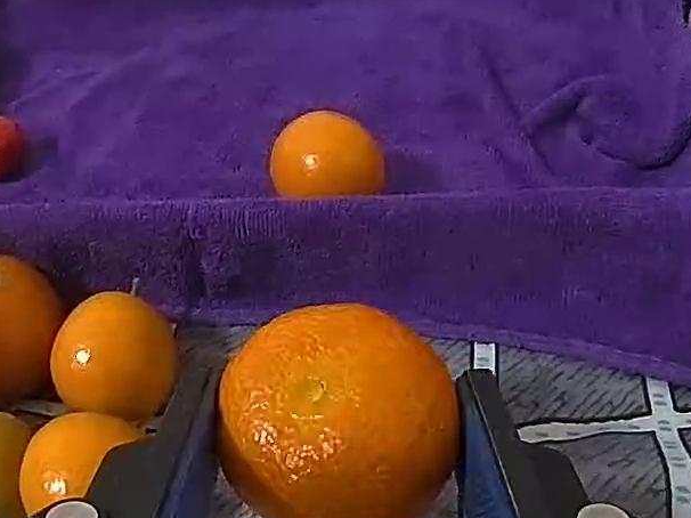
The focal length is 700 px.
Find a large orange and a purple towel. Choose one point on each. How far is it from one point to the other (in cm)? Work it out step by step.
Large orange: pixel (333, 407), depth ≈ 10.1 cm
Purple towel: pixel (567, 201), depth ≈ 15.5 cm
Difference across the image ≈ 6.2 cm
Depth difference = 15.5 − 10.1 = 5.4 cm
Straight-line distance = √(difference across the image² + depth difference²) = √(6.2² + 5.4²) = 8.2 cm
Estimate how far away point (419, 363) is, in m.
0.109
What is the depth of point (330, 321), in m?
0.115
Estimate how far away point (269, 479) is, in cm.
9.9
